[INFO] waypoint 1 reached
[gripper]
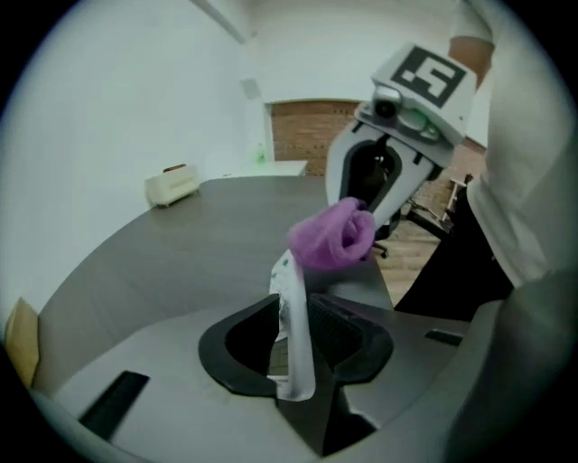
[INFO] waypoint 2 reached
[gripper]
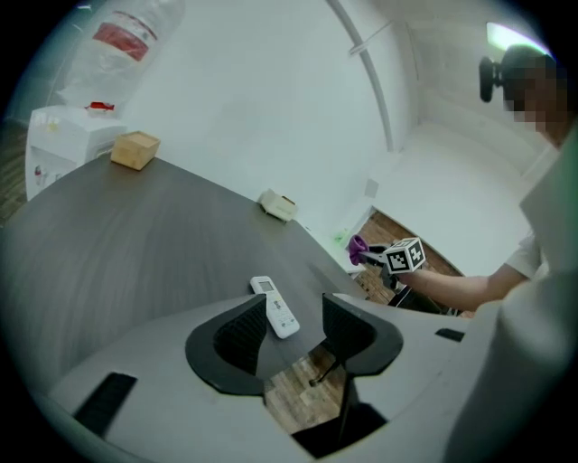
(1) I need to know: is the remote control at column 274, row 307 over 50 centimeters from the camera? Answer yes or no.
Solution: no
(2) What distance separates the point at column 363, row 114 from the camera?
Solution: 84.5 centimeters
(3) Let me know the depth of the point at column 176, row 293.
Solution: 15.5 centimeters
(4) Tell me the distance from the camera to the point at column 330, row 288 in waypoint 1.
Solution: 15.1 centimeters
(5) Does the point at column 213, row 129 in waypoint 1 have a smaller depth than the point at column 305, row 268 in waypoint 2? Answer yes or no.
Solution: no
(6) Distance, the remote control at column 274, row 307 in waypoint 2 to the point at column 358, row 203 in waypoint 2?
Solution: 169.3 centimeters
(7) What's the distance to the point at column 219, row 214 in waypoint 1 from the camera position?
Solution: 33.4 centimeters
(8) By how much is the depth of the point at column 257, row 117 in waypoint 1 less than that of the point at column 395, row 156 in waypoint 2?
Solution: 24.5 centimeters
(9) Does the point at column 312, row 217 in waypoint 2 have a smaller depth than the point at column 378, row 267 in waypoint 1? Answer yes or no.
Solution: no
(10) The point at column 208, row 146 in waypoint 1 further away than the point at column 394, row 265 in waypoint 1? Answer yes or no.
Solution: no
